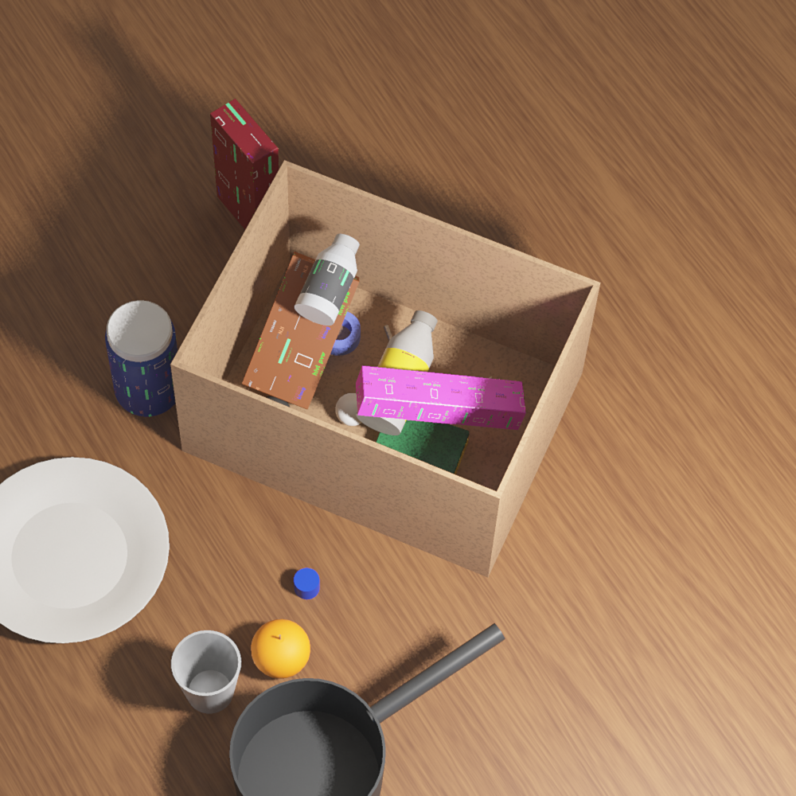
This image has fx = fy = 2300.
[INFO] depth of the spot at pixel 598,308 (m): 2.9
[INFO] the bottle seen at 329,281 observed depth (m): 2.7
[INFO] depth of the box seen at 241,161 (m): 2.8
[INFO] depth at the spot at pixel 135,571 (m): 2.7
